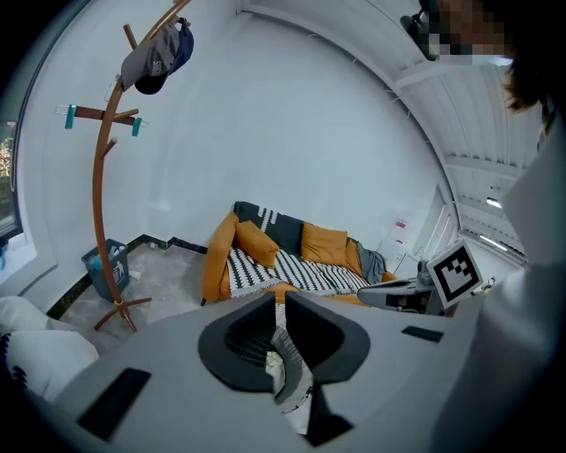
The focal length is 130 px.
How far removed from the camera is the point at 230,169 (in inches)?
40.96

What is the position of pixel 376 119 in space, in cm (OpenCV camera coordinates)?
(116.8, -129.9, 111.5)

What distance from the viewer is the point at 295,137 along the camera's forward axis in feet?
3.45

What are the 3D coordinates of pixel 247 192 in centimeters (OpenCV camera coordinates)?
(-27.9, -30.7, 113.7)

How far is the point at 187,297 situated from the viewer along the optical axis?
29.65 inches

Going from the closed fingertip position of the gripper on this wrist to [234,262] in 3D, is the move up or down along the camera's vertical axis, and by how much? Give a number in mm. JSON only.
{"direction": "down", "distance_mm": 153}

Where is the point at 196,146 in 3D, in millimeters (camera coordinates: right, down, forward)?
(-684, -675, 907)

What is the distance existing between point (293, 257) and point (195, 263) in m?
0.91

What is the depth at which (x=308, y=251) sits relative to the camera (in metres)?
1.20

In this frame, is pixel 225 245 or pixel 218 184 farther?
pixel 218 184

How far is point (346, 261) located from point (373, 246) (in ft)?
2.40

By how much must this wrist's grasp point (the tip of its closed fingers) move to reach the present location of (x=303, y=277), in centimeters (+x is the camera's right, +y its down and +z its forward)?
(16.3, 29.1, 76.1)

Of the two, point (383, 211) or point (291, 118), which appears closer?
point (291, 118)

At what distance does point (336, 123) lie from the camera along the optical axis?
1.06 meters

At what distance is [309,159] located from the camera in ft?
3.74

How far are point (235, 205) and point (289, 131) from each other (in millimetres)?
813

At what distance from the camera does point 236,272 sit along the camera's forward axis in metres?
0.69

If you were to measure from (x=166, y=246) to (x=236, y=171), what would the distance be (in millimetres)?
973

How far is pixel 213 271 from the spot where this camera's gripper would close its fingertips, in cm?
62.3

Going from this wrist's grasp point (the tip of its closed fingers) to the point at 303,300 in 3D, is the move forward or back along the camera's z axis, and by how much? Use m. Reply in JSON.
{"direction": "back", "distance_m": 0.024}

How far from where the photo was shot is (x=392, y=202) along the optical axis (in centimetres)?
151.6

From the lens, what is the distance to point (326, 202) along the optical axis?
1.31 meters

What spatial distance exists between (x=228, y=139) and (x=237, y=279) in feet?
3.49

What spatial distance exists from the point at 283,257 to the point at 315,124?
4.057 feet

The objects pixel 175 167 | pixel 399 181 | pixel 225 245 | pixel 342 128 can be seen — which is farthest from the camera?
pixel 399 181

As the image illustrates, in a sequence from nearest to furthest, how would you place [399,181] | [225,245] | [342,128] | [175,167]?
[225,245] < [175,167] < [342,128] < [399,181]

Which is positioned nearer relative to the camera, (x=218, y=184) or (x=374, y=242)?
(x=218, y=184)
